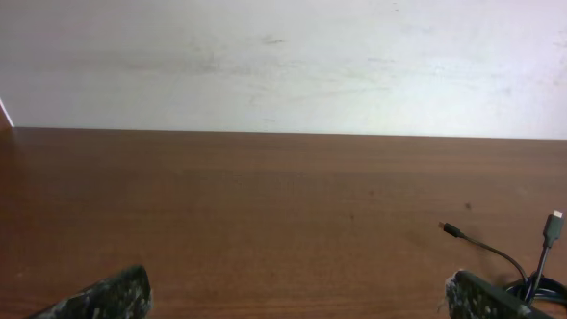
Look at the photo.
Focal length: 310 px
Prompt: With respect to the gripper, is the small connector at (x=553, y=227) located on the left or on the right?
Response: right

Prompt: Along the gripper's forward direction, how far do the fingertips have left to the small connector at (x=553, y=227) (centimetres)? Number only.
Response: 17.6

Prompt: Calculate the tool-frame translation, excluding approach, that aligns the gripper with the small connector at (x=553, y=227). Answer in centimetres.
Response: right 23.9, down 10.7

